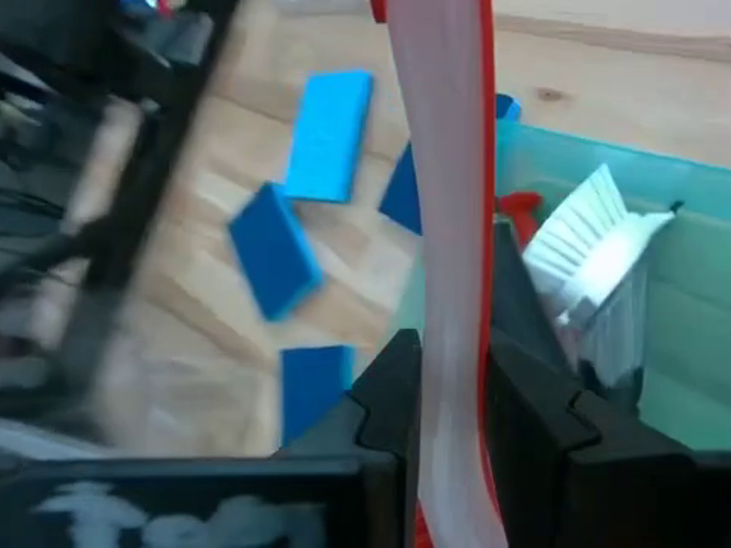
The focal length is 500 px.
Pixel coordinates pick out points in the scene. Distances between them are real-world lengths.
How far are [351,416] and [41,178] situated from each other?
303.9 cm

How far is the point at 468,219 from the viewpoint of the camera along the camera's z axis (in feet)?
0.290

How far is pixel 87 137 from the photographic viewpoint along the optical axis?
2365 mm

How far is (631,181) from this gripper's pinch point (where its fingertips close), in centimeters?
21.5

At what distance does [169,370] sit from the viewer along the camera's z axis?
1.635 feet

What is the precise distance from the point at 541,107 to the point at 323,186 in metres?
0.171

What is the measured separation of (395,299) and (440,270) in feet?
0.847

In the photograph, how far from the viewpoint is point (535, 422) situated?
6.9cm

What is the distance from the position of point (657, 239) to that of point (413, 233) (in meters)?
0.155

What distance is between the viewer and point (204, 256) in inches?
19.33

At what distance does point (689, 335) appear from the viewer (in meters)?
0.238

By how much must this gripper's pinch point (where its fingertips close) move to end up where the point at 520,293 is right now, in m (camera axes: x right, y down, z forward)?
(0.049, -0.009, 0.109)

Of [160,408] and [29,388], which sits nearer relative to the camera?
[160,408]

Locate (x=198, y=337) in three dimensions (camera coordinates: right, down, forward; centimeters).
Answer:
(-15.5, 5.9, 47.8)

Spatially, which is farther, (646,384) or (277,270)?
(277,270)

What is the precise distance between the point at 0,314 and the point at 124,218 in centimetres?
14.9

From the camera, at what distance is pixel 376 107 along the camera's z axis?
385 millimetres

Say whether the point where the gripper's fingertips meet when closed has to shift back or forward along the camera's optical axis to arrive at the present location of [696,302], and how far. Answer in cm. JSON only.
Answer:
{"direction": "forward", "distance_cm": 13.0}

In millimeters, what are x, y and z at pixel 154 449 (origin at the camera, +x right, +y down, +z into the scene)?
(-202, 169, 493)

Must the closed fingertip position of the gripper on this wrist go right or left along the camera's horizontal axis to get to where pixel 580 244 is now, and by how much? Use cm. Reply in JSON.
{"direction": "right", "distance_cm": 8.4}

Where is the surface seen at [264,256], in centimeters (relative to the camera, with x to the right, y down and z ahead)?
(-8.4, -1.5, 42.3)

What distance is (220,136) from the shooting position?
507 mm

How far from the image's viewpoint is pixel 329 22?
43.3cm

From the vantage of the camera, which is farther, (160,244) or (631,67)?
(160,244)

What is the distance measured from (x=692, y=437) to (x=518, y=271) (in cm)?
12.4

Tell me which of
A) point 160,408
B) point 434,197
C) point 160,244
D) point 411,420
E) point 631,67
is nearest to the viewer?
point 411,420

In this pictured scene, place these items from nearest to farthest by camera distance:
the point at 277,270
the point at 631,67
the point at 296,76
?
the point at 631,67 → the point at 277,270 → the point at 296,76
